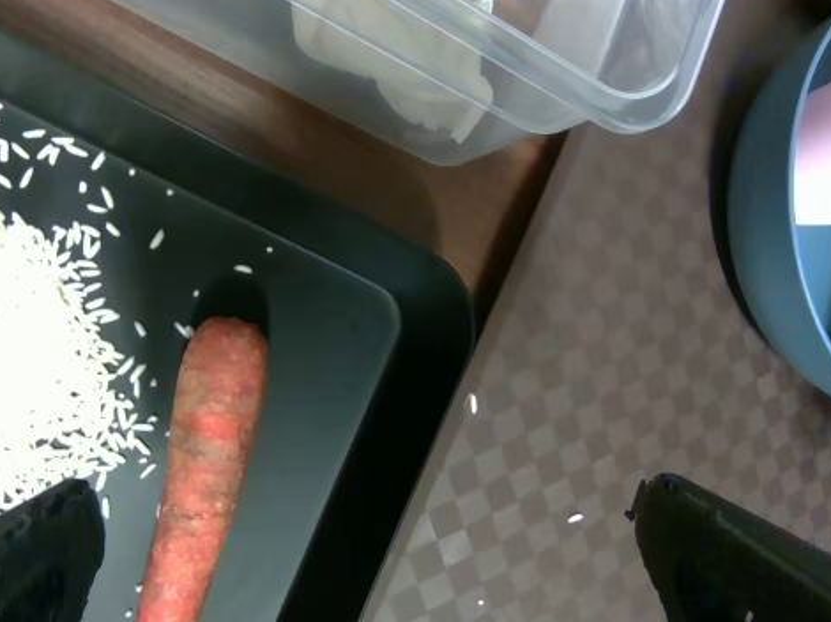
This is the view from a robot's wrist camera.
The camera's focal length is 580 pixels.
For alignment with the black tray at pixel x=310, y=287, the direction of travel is left.
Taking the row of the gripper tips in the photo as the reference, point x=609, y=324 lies above it.
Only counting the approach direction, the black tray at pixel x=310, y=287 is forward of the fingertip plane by 4.6 inches.
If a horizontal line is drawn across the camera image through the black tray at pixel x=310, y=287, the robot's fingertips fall below it.
